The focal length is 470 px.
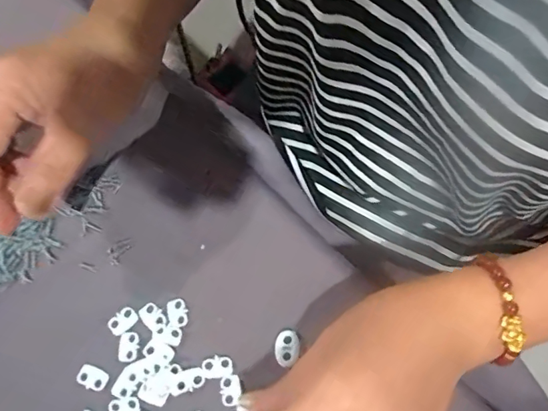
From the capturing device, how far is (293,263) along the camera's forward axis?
0.317m

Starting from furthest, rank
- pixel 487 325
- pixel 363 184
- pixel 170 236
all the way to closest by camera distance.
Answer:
pixel 363 184, pixel 170 236, pixel 487 325

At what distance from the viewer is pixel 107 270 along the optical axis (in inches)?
13.22

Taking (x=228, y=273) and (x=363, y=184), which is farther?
(x=363, y=184)

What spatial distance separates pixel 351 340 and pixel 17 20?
421mm

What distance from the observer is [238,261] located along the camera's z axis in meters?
0.322

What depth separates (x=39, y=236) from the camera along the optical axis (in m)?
0.346

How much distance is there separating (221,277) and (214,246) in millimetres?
22

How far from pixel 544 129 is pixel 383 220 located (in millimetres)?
196

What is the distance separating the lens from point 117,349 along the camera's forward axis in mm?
313

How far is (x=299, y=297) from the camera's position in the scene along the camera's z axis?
31.1 cm

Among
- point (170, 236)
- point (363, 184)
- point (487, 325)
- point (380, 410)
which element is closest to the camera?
point (380, 410)

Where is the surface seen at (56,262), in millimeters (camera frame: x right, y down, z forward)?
(-144, 41, 341)

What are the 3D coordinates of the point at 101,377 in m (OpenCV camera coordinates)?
(-0.106, 0.110, 0.309)

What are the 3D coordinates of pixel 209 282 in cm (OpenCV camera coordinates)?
(-4.1, 5.3, 32.0)

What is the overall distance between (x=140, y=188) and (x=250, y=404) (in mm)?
172

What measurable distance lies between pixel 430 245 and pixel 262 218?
5.95 inches

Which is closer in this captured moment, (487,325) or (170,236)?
(487,325)

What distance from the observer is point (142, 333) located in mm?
315

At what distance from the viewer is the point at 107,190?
1.154 feet

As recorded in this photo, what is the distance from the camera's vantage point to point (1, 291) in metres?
0.340

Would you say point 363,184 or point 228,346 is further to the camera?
point 363,184

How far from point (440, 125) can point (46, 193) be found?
0.223 m
